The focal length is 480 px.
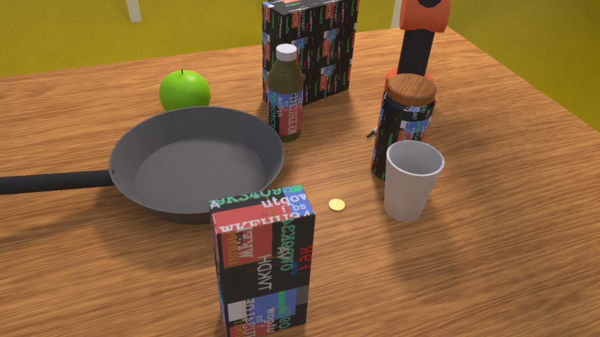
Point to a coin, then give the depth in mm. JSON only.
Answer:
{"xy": [336, 204], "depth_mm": 660}

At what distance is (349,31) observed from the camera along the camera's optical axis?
0.821 meters

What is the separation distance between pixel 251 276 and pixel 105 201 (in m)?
0.310

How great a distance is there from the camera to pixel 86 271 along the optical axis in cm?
55.9

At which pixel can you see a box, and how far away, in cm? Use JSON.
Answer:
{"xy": [262, 259], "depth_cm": 42.6}

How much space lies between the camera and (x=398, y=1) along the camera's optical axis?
205.0 cm

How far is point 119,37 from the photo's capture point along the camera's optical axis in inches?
104.30

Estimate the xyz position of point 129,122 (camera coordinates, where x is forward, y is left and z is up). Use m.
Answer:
(0.792, 0.283, 0.076)

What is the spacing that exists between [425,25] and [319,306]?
0.503m

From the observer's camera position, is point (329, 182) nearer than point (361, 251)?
No

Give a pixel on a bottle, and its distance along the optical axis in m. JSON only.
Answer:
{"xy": [285, 94], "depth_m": 0.711}

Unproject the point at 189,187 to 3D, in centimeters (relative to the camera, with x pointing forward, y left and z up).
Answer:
(67.1, 15.5, -2.7)

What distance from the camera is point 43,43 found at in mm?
2555

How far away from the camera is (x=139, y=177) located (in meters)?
0.683

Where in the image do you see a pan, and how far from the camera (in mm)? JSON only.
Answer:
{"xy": [179, 163], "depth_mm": 711}

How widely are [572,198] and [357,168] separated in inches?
12.40

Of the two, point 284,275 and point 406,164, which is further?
point 406,164

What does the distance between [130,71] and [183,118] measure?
248mm

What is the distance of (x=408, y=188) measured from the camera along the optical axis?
0.596m

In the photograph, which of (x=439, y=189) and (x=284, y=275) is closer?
(x=284, y=275)

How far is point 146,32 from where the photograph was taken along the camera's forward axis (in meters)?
2.716
